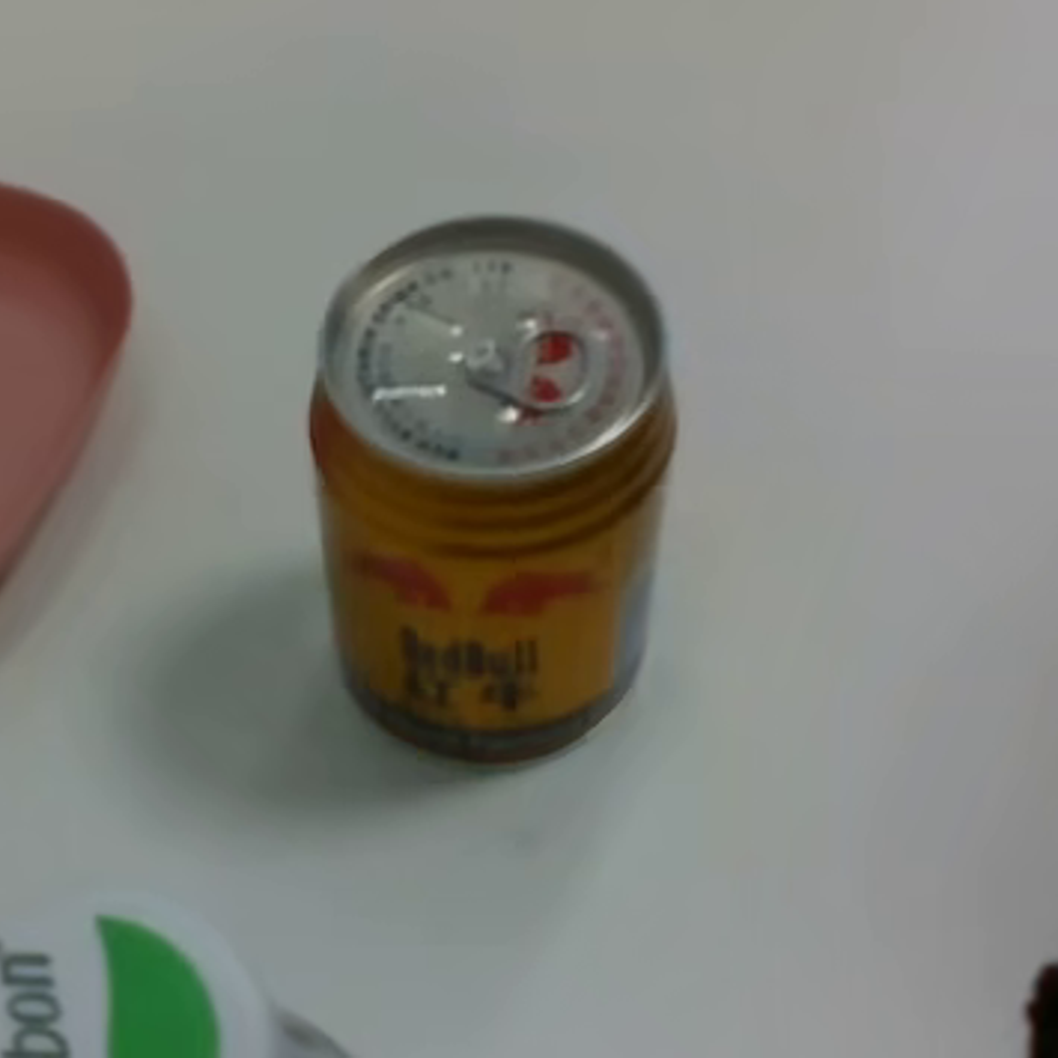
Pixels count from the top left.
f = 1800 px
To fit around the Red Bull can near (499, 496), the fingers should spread 5.5cm.
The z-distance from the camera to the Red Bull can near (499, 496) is 26.9cm.
